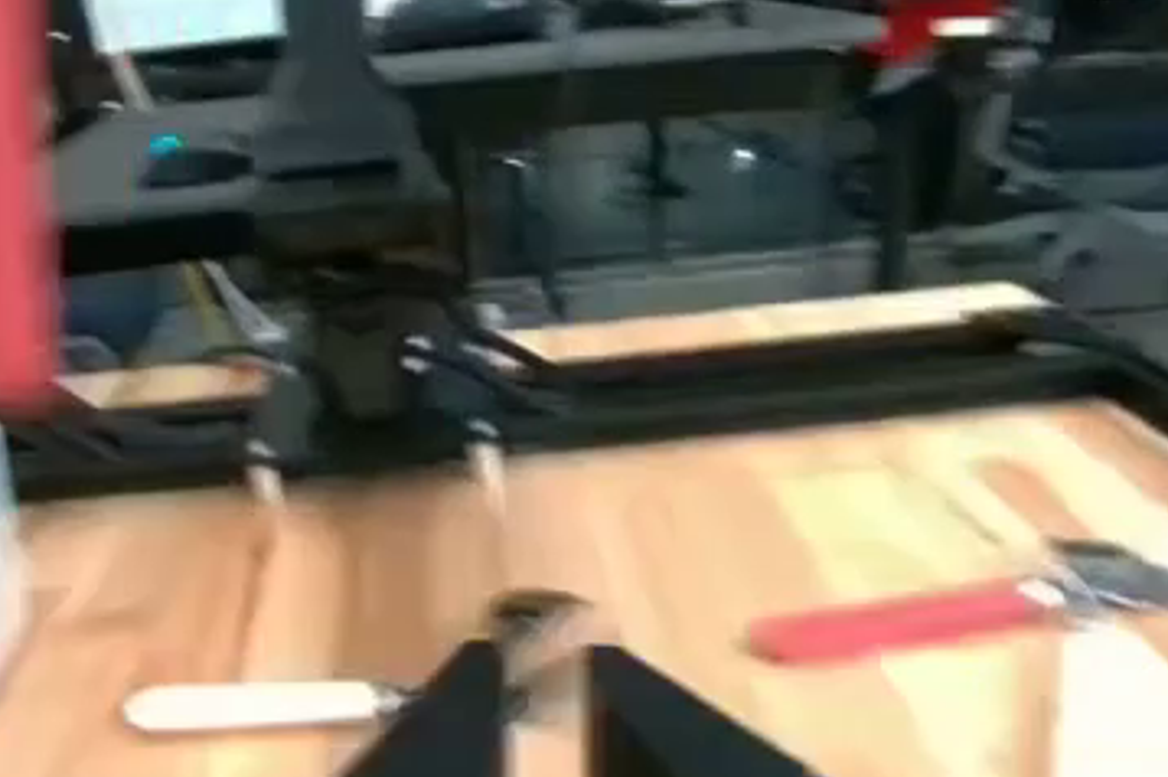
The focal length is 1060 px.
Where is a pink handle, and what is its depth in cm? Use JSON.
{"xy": [947, 615], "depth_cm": 36.9}
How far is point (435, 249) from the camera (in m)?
0.478
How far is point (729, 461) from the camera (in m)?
0.498
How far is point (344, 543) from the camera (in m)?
0.467
